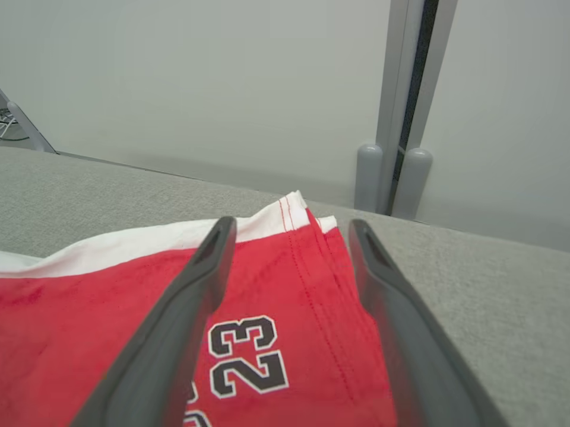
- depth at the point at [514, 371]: 13.2 centimetres.
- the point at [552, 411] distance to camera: 12.2 centimetres.
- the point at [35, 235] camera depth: 23.4 centimetres.
